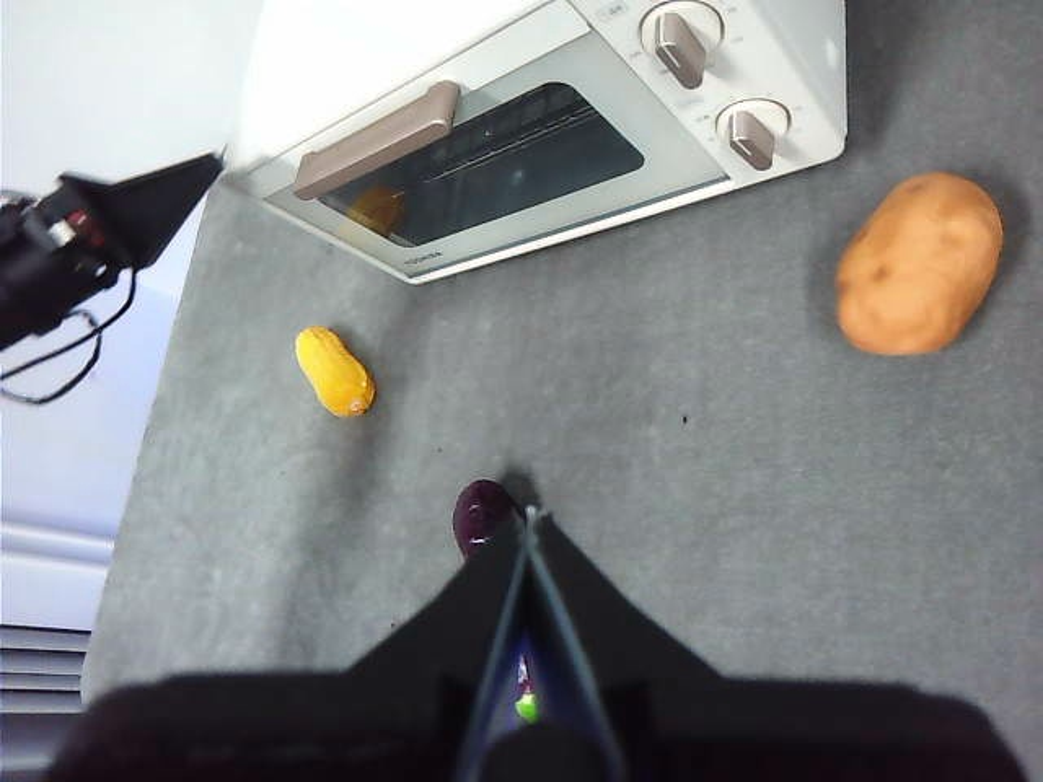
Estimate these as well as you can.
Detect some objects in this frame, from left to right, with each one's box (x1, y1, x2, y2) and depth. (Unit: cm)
white toaster oven: [230, 0, 846, 283]; 38.4 cm
yellow squash: [295, 326, 375, 417]; 63.1 cm
brown potato: [836, 173, 1002, 355]; 33.6 cm

